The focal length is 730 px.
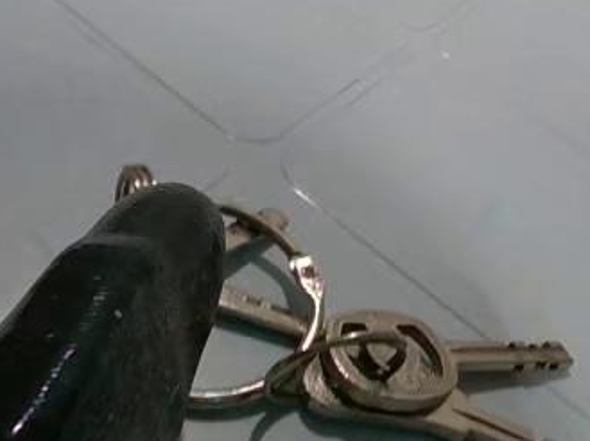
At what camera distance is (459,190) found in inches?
7.35

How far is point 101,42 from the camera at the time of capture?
0.189 meters

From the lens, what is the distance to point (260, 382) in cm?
12.1

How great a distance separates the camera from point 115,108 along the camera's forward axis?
0.170 metres

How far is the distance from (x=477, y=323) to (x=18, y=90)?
0.361 ft

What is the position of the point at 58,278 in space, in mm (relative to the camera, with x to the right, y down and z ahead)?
(-22, 5, 74)

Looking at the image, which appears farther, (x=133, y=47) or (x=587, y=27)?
(x=587, y=27)

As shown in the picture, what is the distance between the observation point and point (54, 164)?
0.492ft

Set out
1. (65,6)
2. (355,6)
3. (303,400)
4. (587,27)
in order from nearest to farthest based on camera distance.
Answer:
(303,400), (65,6), (355,6), (587,27)

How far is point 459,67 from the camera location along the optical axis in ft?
0.815

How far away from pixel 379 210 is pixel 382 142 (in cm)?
3.0

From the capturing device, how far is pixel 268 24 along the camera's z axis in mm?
226

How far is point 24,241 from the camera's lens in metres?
0.133

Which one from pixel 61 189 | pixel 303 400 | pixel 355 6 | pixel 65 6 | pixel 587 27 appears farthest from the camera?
pixel 587 27

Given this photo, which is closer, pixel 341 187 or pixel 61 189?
pixel 61 189

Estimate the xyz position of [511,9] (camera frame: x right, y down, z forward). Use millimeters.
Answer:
(98, -96, 315)

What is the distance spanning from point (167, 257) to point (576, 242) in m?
0.134

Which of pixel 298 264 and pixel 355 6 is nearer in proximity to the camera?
pixel 298 264

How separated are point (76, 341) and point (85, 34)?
139 millimetres

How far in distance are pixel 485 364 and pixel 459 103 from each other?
0.111 metres

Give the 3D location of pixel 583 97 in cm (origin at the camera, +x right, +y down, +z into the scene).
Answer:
(11.0, -4.6, 26.3)

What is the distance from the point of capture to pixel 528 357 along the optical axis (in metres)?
0.141
